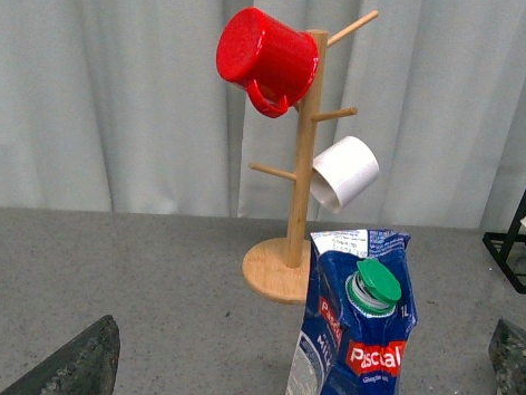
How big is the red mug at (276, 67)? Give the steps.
Physical size ≈ 9.2 cm
Edges: (223, 32), (307, 88)
Apparent size = √((307 − 223)² + (88 − 32)²) = 101 px
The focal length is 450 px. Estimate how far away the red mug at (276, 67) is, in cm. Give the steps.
Distance = focal length × physical size ÷ apparent size = 450 × 9.2 ÷ 101 = 41.0 cm
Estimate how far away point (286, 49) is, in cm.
38.6
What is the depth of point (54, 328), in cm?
47.9
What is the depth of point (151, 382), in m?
0.429
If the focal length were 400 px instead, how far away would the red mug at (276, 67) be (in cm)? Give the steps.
Distance = focal length × physical size ÷ apparent size = 400 × 9.2 ÷ 101 = 36.4 cm
